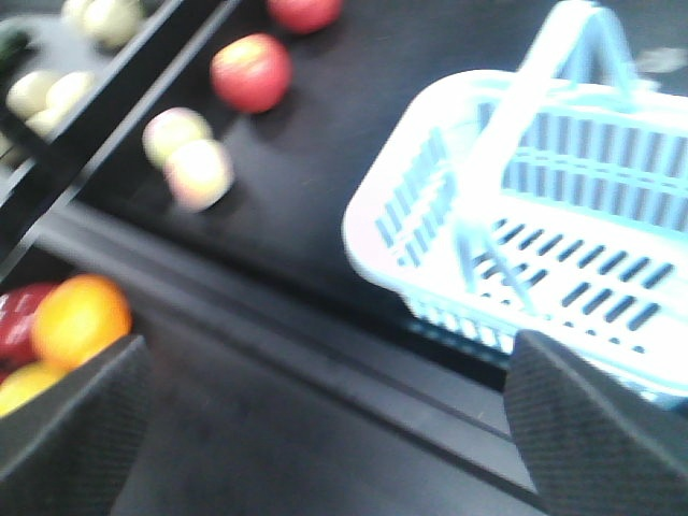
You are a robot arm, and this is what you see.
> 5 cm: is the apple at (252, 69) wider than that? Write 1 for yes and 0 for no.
1
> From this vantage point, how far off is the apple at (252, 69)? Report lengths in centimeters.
68 cm.
